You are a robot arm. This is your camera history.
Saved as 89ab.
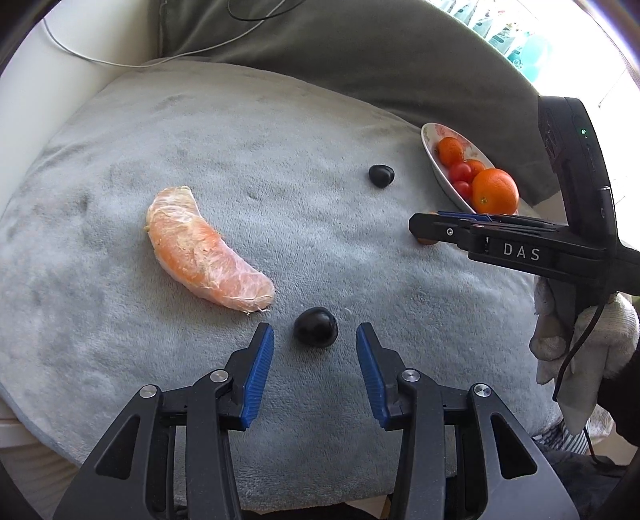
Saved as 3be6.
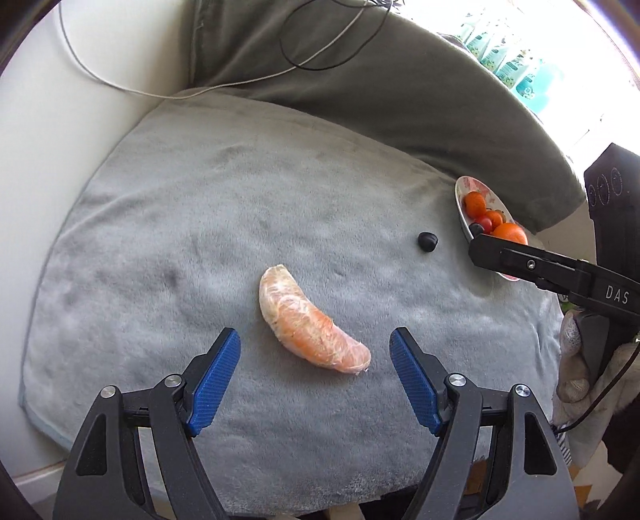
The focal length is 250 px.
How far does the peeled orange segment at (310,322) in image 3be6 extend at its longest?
Approximately 0.10m.

